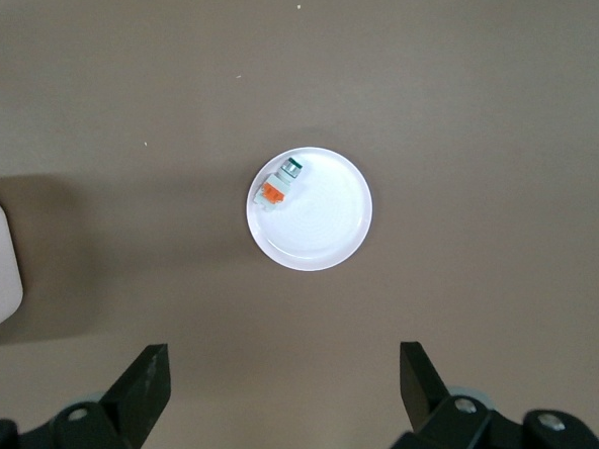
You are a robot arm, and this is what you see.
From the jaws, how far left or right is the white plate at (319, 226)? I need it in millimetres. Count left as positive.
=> -28
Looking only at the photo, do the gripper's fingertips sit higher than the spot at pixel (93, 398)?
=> yes
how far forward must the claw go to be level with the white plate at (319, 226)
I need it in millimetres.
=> 430
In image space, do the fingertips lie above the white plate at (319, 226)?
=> no
